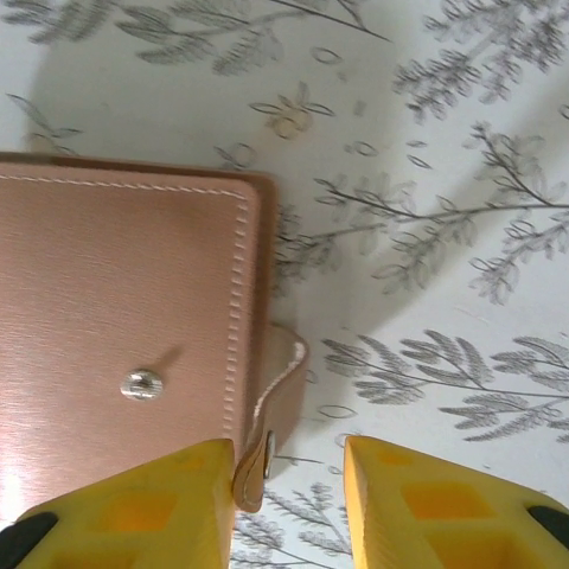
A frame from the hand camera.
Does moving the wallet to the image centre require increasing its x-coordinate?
yes
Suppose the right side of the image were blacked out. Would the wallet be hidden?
no
